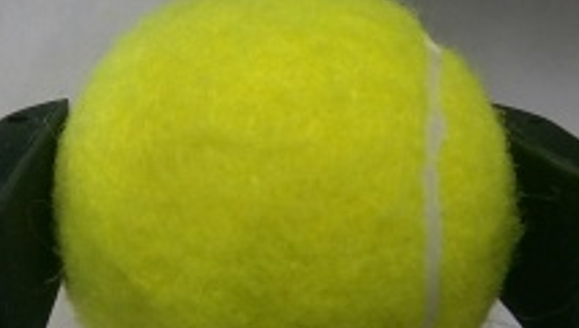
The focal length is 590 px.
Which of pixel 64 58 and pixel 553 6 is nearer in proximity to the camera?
pixel 64 58

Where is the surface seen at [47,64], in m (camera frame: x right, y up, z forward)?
(-0.067, 0.028, 0.160)

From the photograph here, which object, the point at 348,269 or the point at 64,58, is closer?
the point at 348,269

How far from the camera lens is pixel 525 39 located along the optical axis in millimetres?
206

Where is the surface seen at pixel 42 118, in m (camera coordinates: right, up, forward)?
(-0.040, 0.007, 0.094)

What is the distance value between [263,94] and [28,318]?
0.162ft

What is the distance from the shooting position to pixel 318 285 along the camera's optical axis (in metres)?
0.059

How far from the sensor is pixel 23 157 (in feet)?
0.266

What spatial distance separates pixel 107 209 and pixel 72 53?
0.114 meters

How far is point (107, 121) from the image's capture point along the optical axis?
0.065m

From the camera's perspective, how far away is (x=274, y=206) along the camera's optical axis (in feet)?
0.189

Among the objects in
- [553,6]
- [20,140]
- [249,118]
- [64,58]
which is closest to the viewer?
[249,118]

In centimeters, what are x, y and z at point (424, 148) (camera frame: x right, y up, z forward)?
(1.3, 0.1, 6.2)

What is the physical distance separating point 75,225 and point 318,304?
3.1 cm

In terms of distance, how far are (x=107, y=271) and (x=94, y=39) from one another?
0.388ft

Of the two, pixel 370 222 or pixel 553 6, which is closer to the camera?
pixel 370 222

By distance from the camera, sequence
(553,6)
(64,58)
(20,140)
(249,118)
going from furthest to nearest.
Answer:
1. (553,6)
2. (64,58)
3. (20,140)
4. (249,118)

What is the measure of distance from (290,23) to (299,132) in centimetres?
1.3

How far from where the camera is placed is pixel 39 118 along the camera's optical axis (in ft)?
0.308

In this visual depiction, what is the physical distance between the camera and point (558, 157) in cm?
8.8

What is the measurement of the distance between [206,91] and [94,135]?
0.61 inches

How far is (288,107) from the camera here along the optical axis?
0.191 ft

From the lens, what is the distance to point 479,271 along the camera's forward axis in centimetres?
6.8
